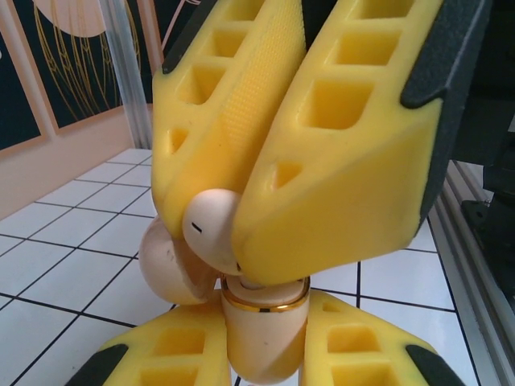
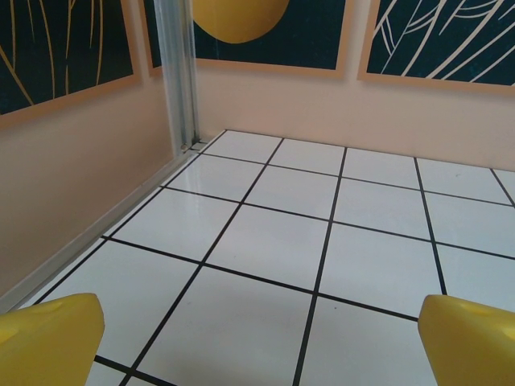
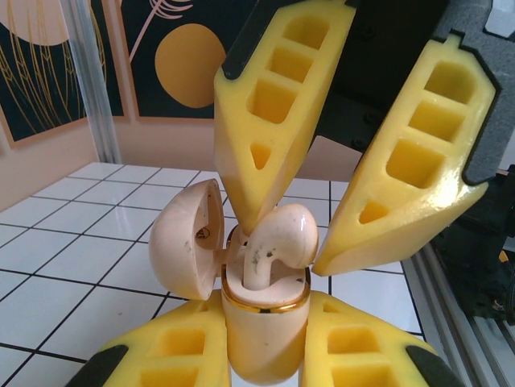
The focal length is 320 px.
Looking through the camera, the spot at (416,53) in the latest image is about 10 centimeters away.
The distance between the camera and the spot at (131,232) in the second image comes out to 31 centimeters.
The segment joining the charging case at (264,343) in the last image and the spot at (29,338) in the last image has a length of 39 centimeters.
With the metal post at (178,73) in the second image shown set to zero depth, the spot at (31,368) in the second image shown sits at -43 centimeters.
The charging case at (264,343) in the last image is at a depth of 7 centimeters.
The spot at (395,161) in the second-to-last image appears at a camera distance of 45 centimeters.
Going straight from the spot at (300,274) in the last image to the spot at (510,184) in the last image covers 38 centimeters.
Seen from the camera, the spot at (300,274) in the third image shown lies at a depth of 8 centimeters.
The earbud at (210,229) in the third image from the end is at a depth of 6 centimeters.
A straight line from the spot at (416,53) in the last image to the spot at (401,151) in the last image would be 5 centimeters long.
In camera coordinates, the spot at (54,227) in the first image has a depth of 52 centimeters.
